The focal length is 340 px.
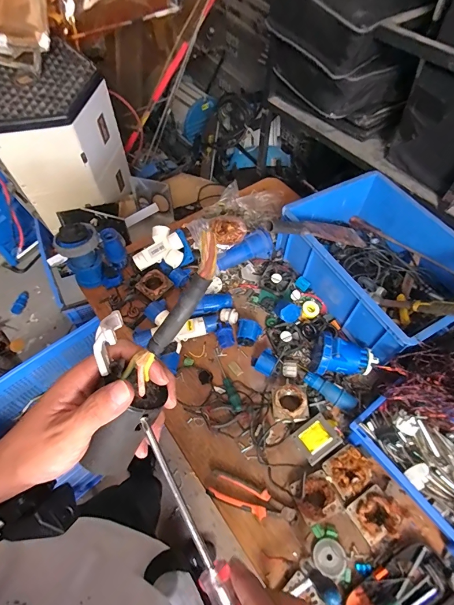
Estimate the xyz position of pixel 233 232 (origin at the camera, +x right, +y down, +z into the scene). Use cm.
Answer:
(1.8, -20.5, 99.2)

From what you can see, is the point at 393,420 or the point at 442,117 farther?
the point at 442,117

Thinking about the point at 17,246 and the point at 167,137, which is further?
the point at 167,137

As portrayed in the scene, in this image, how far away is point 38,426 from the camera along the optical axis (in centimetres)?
22.5

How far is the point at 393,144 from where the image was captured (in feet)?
3.452

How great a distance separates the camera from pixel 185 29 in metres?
1.498

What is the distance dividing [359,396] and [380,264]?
39.3cm

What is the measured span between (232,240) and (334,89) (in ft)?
1.915

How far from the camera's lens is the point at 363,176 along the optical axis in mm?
1022

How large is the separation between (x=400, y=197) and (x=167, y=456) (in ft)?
4.202

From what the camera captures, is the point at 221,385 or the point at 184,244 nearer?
the point at 221,385

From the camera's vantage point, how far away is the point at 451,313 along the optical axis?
74.0 centimetres

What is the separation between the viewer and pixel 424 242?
0.993m

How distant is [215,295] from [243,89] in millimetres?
1800

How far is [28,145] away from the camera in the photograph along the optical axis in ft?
3.872

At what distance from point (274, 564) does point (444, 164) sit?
1.070 m

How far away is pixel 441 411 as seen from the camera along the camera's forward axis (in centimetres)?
73.1

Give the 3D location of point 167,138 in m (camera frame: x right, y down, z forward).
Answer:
(-0.390, -1.073, 2.222)

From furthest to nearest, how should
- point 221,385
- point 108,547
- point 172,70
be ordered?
point 172,70 → point 221,385 → point 108,547

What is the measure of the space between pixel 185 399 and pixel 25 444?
25.00 inches

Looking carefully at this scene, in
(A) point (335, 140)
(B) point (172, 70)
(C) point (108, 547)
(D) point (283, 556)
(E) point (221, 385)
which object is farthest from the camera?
(B) point (172, 70)

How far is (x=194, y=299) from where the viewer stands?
0.753 ft

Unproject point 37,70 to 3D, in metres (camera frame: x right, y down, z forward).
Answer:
(-0.671, -0.825, 1.207)
